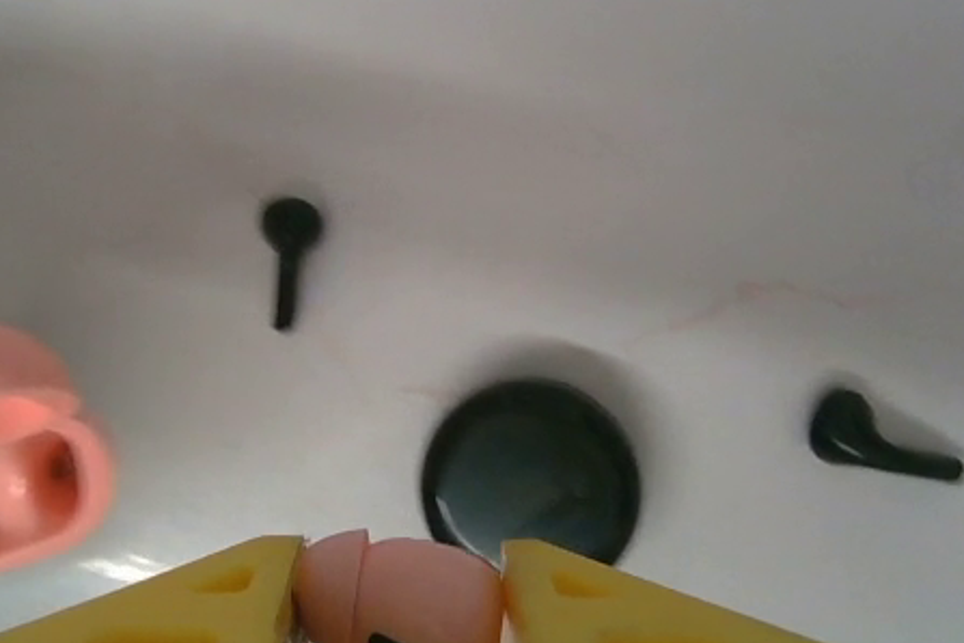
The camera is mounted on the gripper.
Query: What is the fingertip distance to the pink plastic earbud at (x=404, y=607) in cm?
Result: 1.2
